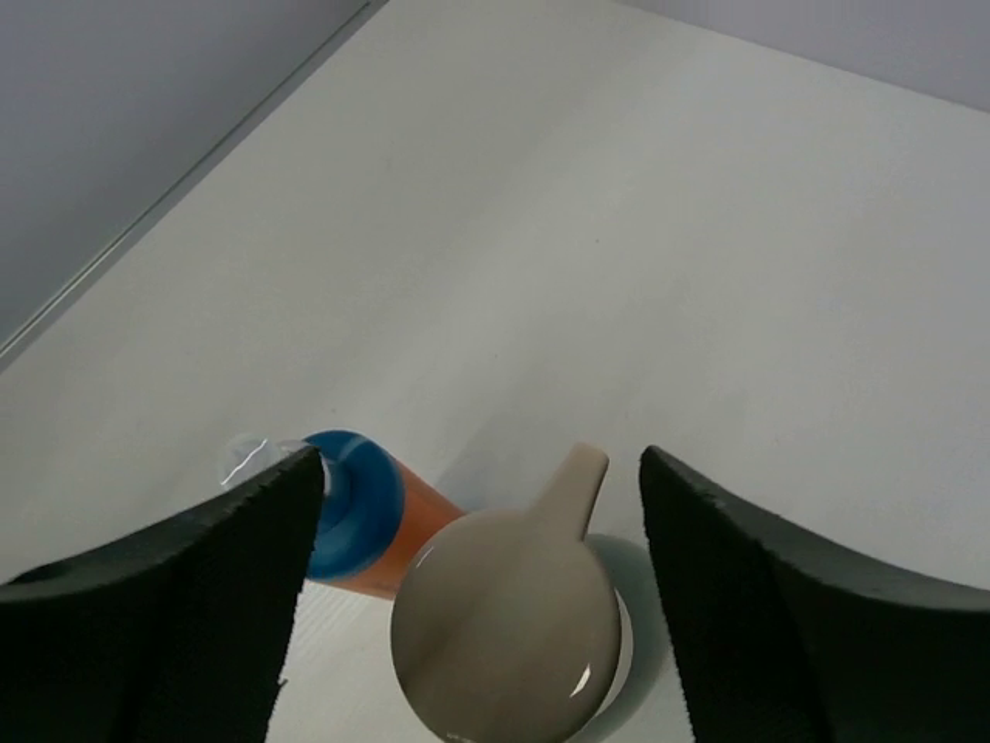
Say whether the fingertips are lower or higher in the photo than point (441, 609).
higher
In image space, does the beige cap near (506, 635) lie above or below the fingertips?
below
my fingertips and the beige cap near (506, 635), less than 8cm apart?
yes
